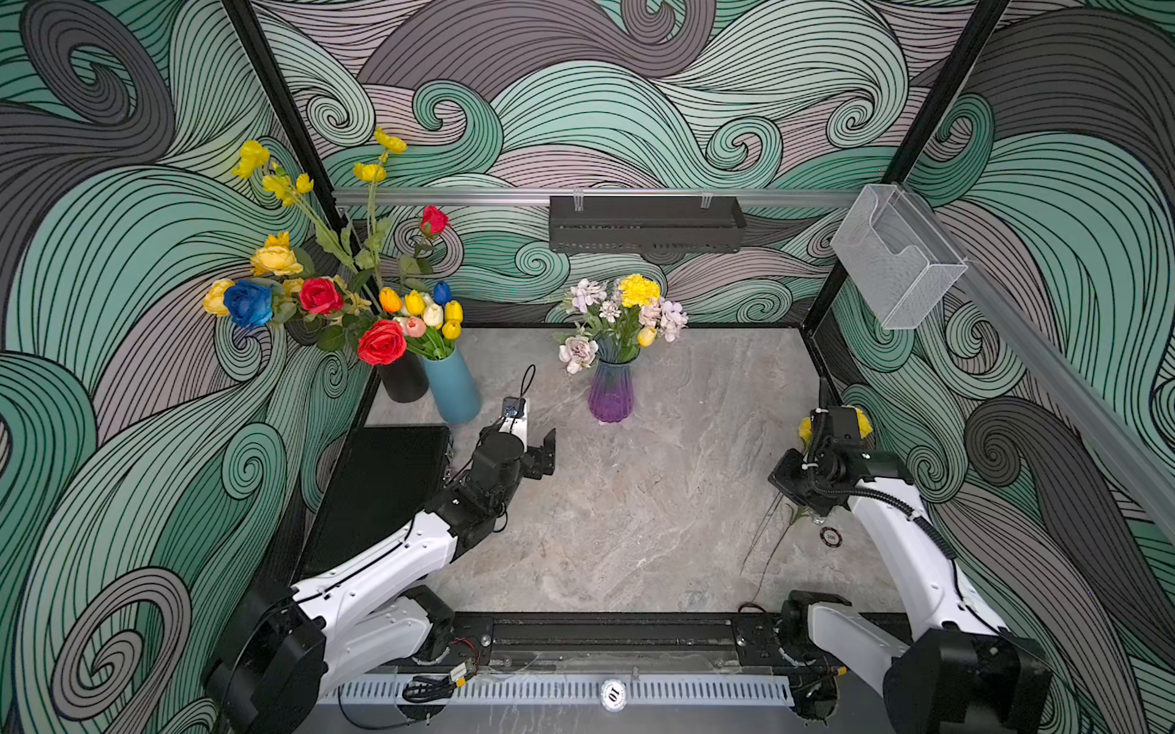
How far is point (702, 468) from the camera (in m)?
0.96
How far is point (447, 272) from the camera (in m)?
1.15
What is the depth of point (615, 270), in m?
1.15
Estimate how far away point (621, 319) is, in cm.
85.7
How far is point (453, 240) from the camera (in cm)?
108.2
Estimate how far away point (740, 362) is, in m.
1.16
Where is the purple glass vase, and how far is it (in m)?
(609, 403), 0.991 m
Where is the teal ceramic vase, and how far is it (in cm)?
(456, 391), 95.1 cm
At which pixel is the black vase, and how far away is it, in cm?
(410, 381), 104.4 cm
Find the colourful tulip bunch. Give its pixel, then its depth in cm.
(431, 322), 77.2 cm
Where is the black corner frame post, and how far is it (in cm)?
(819, 307), 121.4 cm
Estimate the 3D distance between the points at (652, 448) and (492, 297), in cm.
59.9
